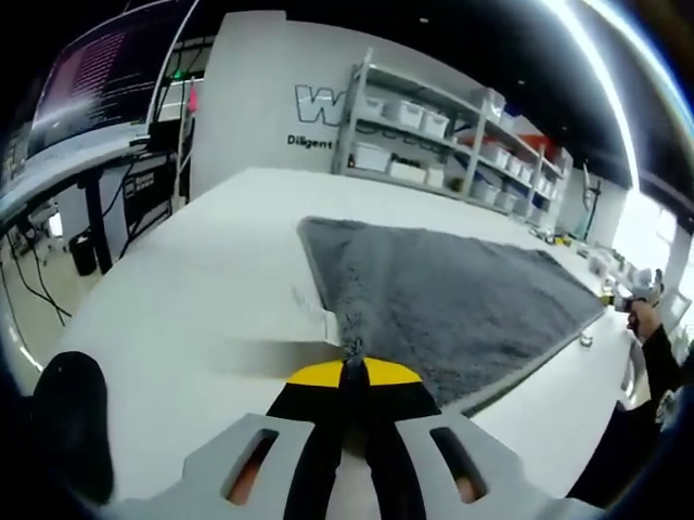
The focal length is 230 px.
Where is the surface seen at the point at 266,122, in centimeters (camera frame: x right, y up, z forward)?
(-95.4, 153.1, 212.3)

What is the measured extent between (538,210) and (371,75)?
371.4cm

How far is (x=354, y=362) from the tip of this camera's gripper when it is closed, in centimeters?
0.9

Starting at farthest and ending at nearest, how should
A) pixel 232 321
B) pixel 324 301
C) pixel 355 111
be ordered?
1. pixel 355 111
2. pixel 324 301
3. pixel 232 321

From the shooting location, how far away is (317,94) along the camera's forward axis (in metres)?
2.120

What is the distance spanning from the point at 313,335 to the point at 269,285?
0.068 meters

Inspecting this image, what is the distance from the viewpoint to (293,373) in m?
0.120

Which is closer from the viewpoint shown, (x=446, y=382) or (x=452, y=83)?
(x=446, y=382)

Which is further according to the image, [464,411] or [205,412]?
[464,411]

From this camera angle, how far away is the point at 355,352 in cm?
12.7

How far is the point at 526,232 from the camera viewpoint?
3.188 ft

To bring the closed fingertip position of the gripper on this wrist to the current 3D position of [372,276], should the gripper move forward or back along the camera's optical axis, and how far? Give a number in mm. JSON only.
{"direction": "forward", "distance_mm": 91}

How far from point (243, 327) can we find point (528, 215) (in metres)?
4.313

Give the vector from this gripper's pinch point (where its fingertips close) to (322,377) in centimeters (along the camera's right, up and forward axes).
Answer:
(-1.0, -0.1, -3.3)

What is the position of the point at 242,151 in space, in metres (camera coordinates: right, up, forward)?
(-1.231, 1.226, 2.184)

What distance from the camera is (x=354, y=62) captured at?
199.0cm

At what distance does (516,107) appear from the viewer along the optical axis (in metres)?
2.626

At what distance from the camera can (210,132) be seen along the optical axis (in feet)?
6.339

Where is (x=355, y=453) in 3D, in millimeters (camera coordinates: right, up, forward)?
(2, -91, 80)

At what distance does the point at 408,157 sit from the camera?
2740mm

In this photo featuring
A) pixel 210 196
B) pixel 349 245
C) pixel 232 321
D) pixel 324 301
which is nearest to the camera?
pixel 232 321

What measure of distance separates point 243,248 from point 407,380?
0.223 m

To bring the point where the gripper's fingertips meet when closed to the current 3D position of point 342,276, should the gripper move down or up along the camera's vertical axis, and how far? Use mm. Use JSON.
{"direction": "up", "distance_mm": 35}

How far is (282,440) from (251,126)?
277.7 centimetres

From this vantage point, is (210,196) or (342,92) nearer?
(210,196)

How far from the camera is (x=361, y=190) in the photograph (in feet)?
2.489

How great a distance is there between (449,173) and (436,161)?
29.5 centimetres
